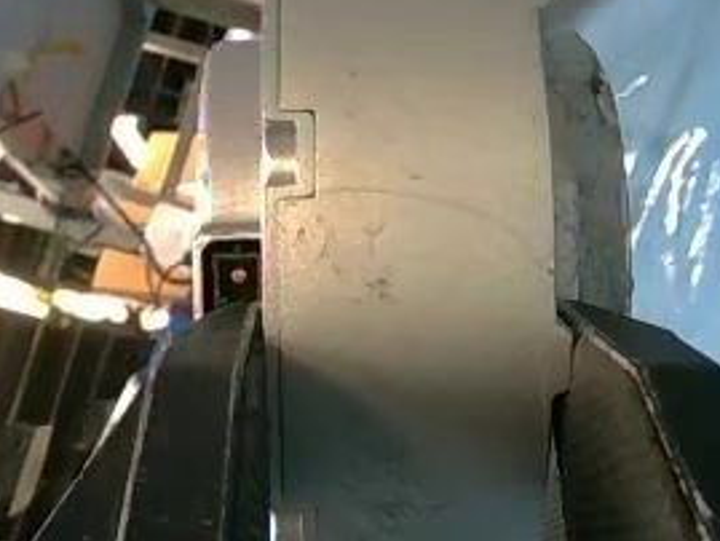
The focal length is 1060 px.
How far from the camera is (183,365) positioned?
0.082m

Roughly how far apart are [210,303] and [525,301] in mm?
35

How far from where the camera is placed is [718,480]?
71mm

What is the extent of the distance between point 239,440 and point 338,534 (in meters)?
0.027

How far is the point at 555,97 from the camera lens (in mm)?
105

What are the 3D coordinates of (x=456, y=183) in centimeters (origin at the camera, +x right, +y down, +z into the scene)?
(0.8, -0.8, 9.3)

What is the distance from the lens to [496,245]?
92mm

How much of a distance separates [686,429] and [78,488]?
42mm

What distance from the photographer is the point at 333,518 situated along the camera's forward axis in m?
0.097

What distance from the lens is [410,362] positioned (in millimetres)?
92

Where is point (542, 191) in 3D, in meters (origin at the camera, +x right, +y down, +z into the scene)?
(0.016, -0.007, 0.093)

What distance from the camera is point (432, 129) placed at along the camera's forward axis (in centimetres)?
9.4

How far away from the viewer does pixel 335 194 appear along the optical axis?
92 millimetres

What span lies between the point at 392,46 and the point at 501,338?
29mm

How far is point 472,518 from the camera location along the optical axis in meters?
0.097

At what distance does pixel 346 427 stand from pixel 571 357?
2.0 centimetres

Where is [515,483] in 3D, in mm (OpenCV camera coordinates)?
(14, 19, 96)

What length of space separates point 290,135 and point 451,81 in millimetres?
15
